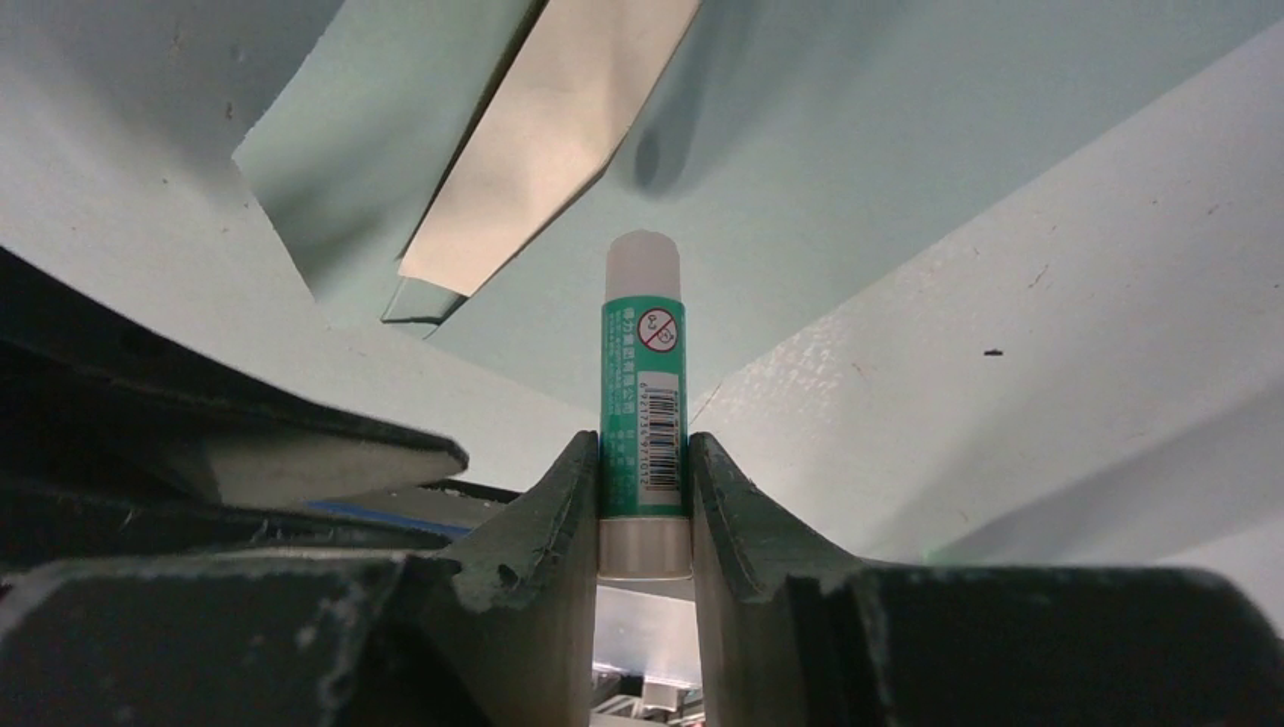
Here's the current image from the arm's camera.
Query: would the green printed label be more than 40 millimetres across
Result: no
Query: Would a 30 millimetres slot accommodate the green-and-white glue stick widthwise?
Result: yes
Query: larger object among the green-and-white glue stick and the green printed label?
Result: the green-and-white glue stick
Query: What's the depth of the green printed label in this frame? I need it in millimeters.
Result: 142 millimetres
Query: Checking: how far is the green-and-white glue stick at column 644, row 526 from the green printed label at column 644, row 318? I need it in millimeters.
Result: 44 millimetres
